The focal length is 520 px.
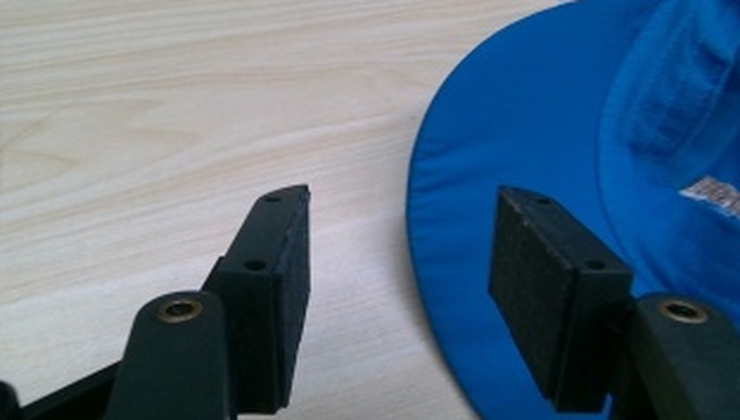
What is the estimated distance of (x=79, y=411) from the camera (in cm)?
6.6

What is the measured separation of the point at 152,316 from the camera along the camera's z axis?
71mm

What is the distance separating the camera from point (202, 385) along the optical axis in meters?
0.06

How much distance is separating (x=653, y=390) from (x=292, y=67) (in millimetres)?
180

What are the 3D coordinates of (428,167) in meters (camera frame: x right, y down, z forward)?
(0.017, -0.013, 0.154)

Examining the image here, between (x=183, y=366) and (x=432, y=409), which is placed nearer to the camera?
(x=183, y=366)

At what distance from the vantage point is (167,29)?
218 mm

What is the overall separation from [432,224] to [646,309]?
0.278 feet

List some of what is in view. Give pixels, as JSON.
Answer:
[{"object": "small light logo", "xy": [736, 205]}]

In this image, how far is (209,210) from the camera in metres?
0.17

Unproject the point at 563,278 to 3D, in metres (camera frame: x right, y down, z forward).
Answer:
(0.029, 0.010, 0.077)

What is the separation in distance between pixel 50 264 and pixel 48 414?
10.4 centimetres

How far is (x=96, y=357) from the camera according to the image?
0.14 m

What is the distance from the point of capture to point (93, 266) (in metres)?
0.15

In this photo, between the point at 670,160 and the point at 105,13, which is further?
the point at 105,13

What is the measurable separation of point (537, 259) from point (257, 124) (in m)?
0.13

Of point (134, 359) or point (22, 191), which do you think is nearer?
point (134, 359)

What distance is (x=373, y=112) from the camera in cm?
20.0
